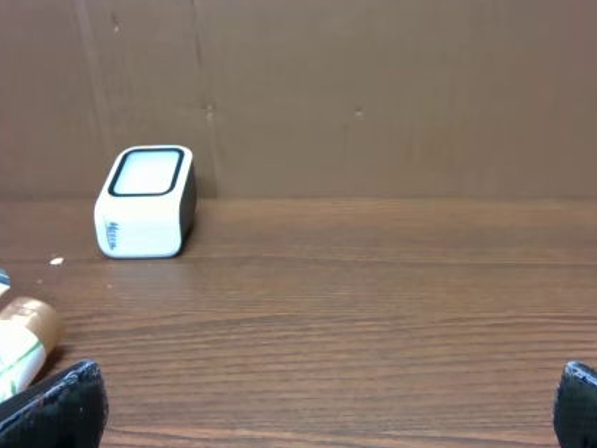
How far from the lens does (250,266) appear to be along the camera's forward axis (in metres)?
0.491

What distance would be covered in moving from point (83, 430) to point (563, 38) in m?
0.621

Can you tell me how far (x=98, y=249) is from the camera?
1.772 feet

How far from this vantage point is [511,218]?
0.562 m

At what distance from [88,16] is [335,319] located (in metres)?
0.472

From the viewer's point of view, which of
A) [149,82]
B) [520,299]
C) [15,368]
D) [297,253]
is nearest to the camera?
[15,368]

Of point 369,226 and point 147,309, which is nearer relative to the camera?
point 147,309

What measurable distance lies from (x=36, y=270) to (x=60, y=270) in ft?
0.087

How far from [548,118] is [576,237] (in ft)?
0.530

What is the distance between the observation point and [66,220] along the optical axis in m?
0.612

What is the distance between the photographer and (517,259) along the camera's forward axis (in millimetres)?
477

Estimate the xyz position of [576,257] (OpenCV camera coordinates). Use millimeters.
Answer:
(295, 36, 474)

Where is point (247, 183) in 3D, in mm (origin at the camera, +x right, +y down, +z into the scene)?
(-69, -57, 653)

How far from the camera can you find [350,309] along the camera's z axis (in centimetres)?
41.5

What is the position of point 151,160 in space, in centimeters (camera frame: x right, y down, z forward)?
(-16.9, -7.4, 54.8)

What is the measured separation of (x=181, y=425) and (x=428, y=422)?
0.531ft

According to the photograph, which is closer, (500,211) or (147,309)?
(147,309)

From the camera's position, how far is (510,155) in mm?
598

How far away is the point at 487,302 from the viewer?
413 millimetres

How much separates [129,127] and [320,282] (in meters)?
0.355

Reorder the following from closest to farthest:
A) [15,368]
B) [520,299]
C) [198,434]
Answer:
[198,434]
[15,368]
[520,299]

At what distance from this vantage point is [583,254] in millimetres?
477
